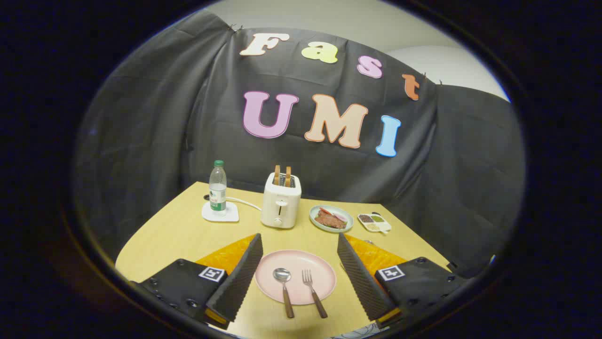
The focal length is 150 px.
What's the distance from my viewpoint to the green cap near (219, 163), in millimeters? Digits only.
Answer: 436
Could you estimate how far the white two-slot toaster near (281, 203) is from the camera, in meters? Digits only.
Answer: 0.457
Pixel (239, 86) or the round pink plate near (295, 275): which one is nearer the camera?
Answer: round pink plate near (295, 275)
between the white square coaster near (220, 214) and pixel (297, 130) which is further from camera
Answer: pixel (297, 130)
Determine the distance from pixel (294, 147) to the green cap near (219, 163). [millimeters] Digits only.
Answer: 482
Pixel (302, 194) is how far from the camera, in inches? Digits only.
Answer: 36.4
